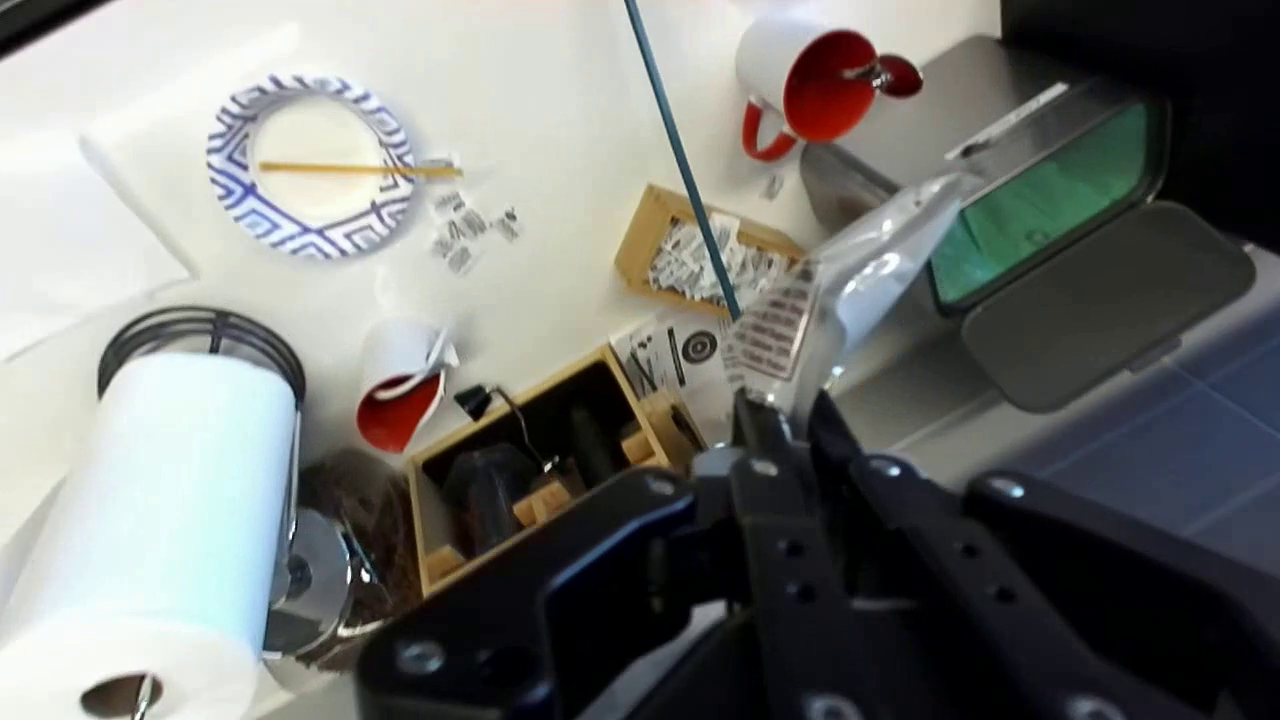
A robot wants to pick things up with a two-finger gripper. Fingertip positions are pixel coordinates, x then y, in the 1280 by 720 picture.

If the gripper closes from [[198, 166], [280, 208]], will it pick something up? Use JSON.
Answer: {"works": false, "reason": "slips"}

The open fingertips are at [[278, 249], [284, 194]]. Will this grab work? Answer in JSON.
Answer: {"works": true}

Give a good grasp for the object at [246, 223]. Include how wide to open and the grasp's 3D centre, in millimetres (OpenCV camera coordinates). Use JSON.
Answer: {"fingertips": [[200, 201], [280, 174]], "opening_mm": 65, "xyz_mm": [-328, -142, 596]}

